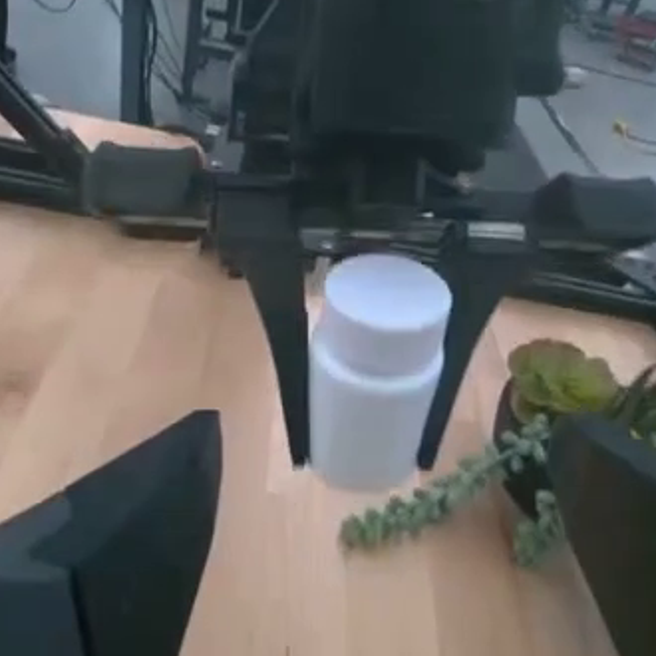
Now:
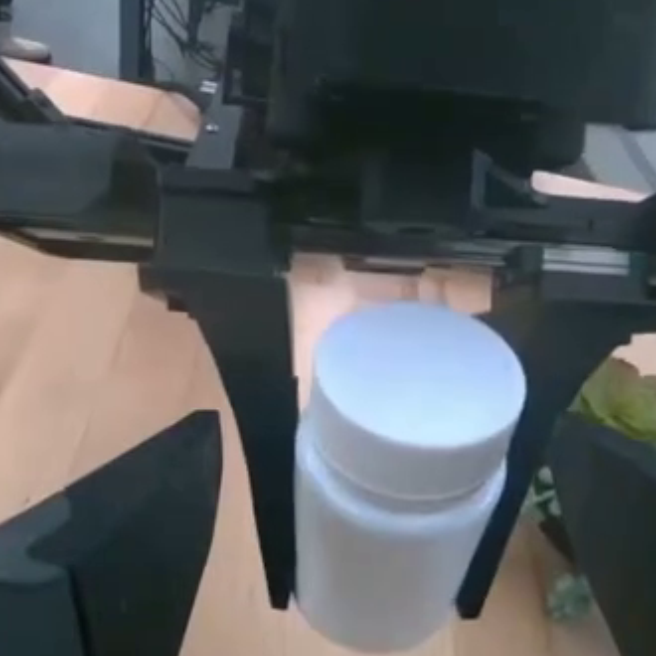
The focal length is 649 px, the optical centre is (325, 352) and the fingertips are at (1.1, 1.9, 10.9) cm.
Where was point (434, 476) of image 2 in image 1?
[399, 343]
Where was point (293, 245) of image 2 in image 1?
[301, 226]
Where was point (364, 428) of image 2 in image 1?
[355, 320]
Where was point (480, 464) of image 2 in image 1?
[426, 343]
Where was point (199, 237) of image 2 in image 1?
[242, 212]
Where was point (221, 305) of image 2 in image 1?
[260, 265]
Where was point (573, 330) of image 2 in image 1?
[488, 273]
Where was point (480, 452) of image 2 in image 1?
[425, 334]
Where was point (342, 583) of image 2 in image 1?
[341, 436]
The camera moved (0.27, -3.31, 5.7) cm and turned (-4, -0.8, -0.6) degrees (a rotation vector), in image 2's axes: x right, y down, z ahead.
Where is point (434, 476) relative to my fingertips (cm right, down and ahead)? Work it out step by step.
Match in image 1: (399, 343)
Lens distortion: small
Without the rotation = (399, 343) rotated by (4, 0.8, 0.6) degrees = (409, 298)
Shift in y = 298 - 476 = -178 px
Pixels from centre = 298 - 352 = -54 px
Depth = (focal length * move down - pixels from centre * move ahead) / shift = (649 * (-3.31) - (-54) * 5.7) / (-178) = (-2148.19 - (-307.8)) / (-178) = -1840.39 / (-178) = 10.3 cm
Right of the camera = (x - centre x) * depth / focal length = (434 - 325) * 10.3 / 649 = 1.7 cm
Down from the camera = (y - centre y) * depth / focal length = (476 - 352) * 10.3 / 649 = 2.0 cm
Offset = (right, down, depth) - fingertips = (1.7, 2.0, 10.3) - (1.1, 1.9, 10.9) = (0.6, 0.1, -0.6) cm
Would closing now pinch that exact spot? yes
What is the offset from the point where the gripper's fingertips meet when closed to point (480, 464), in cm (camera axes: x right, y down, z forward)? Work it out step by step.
Match in image 1: (426, 343)
Lens distortion: small
Without the rotation = (426, 343) rotated by (4, 0.8, 0.6) degrees = (436, 299)
Shift in y = 299 - 464 = -165 px
Pixels from centre = 299 - 352 = -53 px
Depth = (focal length * move down - pixels from centre * move ahead) / shift = (649 * (-3.31) - (-53) * 5.7) / (-165) = (-2148.19 - (-302.1)) / (-165) = -1846.09 / (-165) = 11.2 cm
Right of the camera = (x - centre x) * depth / focal length = (480 - 325) * 11.2 / 649 = 2.7 cm
Down from the camera = (y - centre y) * depth / focal length = (464 - 352) * 11.2 / 649 = 1.9 cm
Offset = (right, down, depth) - fingertips = (2.7, 1.9, 11.2) - (1.1, 1.9, 10.9) = (1.6, 0.0, 0.3) cm
Would closing now pinch that exact spot? yes
